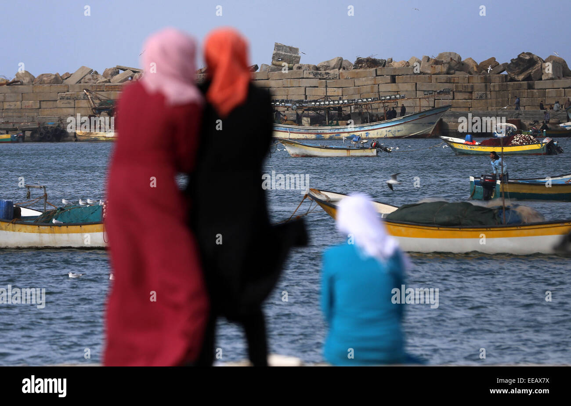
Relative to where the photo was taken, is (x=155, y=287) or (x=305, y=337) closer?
(x=155, y=287)

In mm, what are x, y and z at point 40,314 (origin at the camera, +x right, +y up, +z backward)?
(-3770, -1714, -11680)

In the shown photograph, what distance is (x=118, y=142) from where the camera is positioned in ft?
9.10

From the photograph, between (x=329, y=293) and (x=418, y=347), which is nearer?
(x=329, y=293)

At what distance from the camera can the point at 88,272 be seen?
14891 mm

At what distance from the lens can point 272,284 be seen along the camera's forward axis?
3.01m

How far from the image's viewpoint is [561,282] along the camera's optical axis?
13234 mm

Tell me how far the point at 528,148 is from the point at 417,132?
103ft

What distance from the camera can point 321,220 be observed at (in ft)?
71.0

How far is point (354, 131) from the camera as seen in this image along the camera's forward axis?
72.6 m

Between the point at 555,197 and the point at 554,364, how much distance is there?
55.1ft

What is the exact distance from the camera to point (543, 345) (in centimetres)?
974

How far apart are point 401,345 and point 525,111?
250ft

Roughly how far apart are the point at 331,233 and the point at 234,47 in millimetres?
16460

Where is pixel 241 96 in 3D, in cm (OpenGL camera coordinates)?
(-17, 41, -289)

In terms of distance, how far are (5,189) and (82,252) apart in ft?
60.7

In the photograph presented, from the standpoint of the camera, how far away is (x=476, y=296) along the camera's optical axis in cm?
1236

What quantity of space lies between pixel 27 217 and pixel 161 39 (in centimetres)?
1730

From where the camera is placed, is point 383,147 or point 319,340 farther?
point 383,147

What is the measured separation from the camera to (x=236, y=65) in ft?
9.42

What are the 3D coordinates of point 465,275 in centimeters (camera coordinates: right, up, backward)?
(327, -131, -1377)
